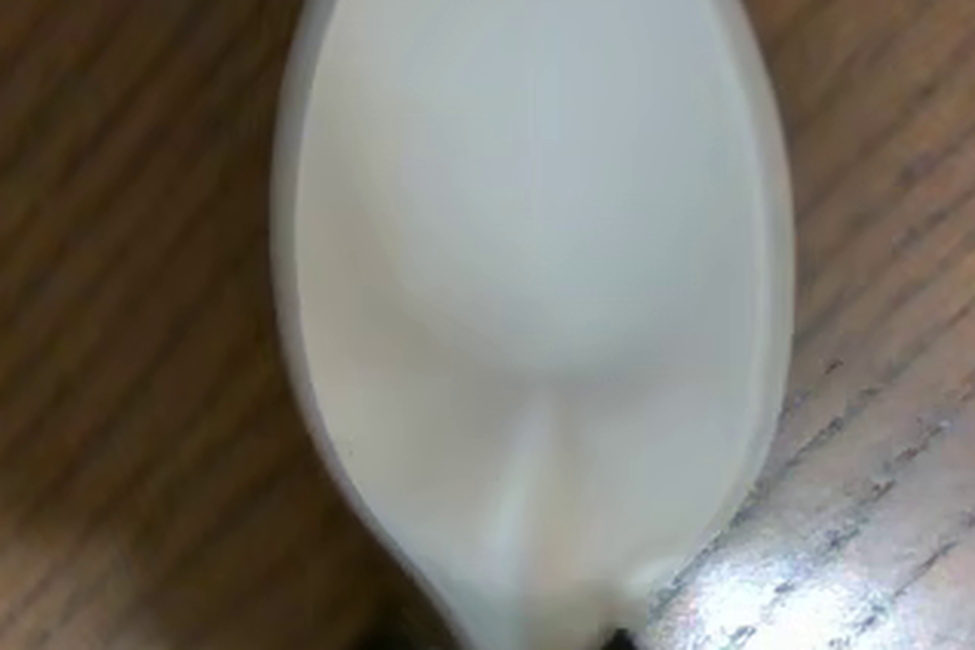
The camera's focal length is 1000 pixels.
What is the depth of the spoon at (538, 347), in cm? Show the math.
Physical size ≈ 4.2 cm
Opposite edges: (286, 347), (786, 347)
Size in the image = 786 - 286 = 500 px
Distance from the camera = focal length × physical size / size in the image = 1000 × 4.2 / 500 = 8.4 cm
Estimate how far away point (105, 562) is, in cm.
9.3
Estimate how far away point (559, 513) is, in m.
0.087
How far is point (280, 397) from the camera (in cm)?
8.8
